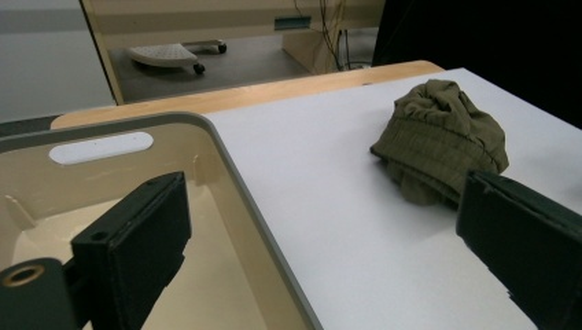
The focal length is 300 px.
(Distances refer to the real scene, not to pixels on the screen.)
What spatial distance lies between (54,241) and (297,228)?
0.743 ft

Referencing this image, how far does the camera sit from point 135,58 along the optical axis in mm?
1763

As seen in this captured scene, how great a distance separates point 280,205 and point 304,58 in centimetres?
183.5

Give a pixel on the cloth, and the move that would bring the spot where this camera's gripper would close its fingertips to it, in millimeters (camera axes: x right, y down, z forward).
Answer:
(439, 147), offset (138, -25, 182)

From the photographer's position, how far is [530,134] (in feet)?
1.654

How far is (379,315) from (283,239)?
110 millimetres

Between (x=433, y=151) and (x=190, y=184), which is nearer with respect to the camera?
(x=433, y=151)

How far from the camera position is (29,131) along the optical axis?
123.9 cm

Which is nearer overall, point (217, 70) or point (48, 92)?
point (48, 92)

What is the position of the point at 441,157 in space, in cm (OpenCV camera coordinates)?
(14.8, -0.8, 29.4)

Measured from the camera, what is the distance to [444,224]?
1.102 ft

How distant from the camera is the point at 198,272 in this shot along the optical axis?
26.5 cm

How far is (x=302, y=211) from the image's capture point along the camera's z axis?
332 millimetres

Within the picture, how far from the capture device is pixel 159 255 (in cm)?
7.6

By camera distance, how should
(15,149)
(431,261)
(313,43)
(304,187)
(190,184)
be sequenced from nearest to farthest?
(15,149) → (431,261) → (190,184) → (304,187) → (313,43)

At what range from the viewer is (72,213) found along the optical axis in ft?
0.954

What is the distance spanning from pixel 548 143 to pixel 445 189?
1.080ft

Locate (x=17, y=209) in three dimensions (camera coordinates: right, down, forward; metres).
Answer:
(-0.240, 0.039, 0.259)
